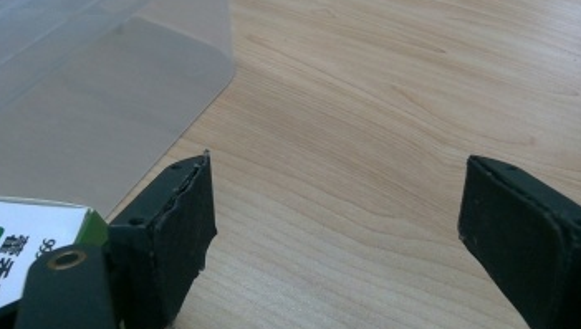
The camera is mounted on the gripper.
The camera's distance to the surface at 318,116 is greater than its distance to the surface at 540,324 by 16 centimeters.
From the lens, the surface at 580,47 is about 28 centimeters away.
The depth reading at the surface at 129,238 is 7 centimeters.
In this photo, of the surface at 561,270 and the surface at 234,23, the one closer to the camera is the surface at 561,270.
